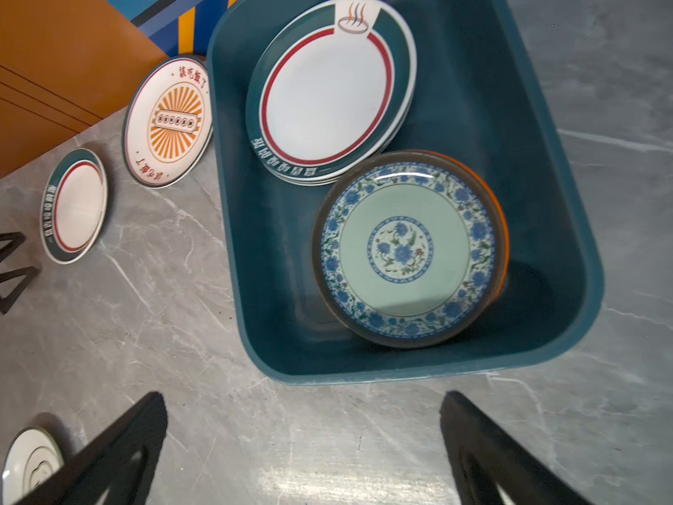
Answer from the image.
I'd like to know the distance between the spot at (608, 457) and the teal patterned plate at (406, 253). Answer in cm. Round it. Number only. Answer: 19
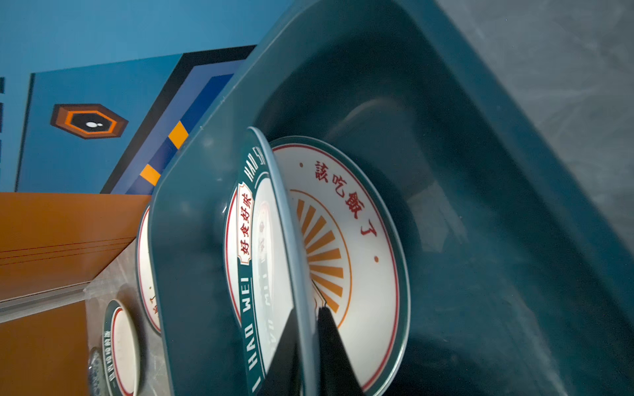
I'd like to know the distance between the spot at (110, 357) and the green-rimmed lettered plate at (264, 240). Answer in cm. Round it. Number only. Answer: 55
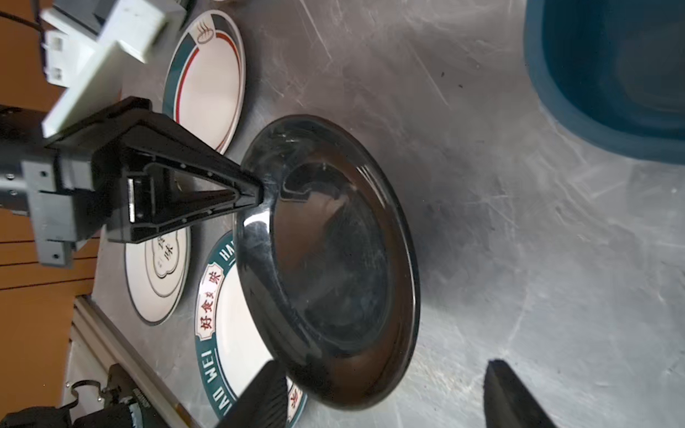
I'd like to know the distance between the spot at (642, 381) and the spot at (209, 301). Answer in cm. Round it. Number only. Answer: 38
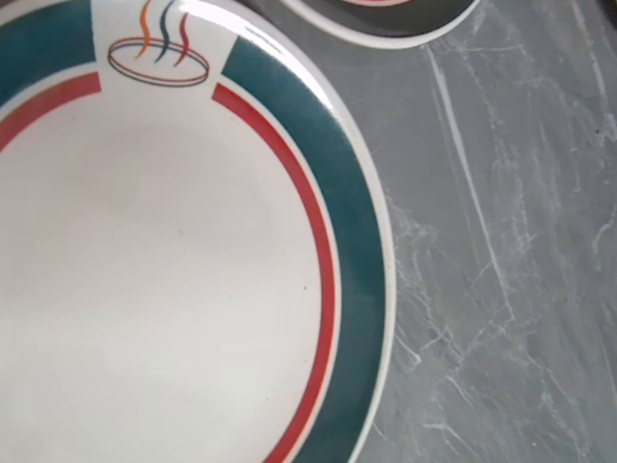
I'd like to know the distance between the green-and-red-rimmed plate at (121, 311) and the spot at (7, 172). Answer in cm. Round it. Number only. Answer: 5
